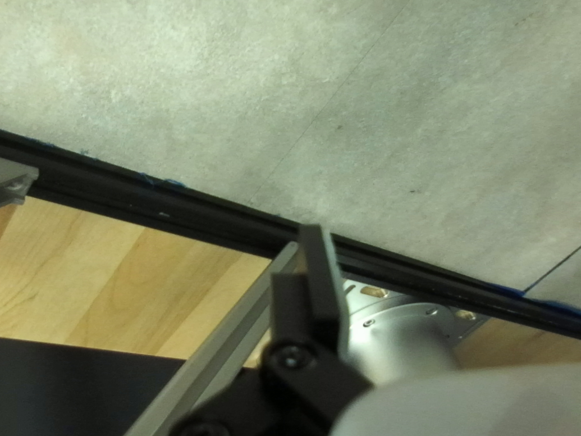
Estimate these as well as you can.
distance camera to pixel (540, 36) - 13.2 inches.
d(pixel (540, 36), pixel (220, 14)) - 7.1 inches.
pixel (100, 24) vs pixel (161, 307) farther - Pixel (161, 307).
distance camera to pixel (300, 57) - 11.5 inches.
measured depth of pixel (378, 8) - 11.3 inches.
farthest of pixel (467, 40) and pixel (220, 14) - Pixel (467, 40).
